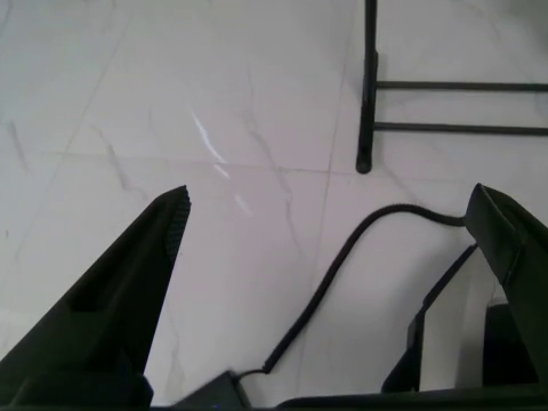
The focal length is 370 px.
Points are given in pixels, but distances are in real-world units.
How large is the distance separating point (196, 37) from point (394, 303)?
1.056 m

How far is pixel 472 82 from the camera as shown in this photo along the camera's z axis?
3.294 ft

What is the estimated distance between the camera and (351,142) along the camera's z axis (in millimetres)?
997

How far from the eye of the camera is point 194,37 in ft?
4.191

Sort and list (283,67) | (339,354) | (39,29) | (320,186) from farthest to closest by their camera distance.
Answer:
(39,29) → (283,67) → (320,186) → (339,354)

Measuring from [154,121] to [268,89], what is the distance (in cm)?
36.0

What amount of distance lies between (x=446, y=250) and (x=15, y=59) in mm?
1573

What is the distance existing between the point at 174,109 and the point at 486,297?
98.2 cm

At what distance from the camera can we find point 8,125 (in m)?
1.262

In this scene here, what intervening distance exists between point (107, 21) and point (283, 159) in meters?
0.916

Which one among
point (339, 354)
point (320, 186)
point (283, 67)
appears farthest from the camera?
point (283, 67)

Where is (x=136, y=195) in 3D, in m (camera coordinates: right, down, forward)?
(-0.375, -0.026, 1.048)

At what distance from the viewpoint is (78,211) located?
1061 millimetres

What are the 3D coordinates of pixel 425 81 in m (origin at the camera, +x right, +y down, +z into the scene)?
(0.430, -0.351, 1.027)

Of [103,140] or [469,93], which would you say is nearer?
[469,93]

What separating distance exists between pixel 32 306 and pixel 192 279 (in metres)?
0.414

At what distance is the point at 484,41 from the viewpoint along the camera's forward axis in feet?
3.463

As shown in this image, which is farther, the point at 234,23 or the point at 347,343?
the point at 234,23

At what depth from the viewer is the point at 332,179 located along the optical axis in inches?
37.76

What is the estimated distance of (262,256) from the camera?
2.983 ft

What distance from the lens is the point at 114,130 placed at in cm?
116.7

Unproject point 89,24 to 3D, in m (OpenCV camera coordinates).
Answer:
(-0.671, -0.662, 1.399)

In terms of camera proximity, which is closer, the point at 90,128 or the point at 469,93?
the point at 469,93
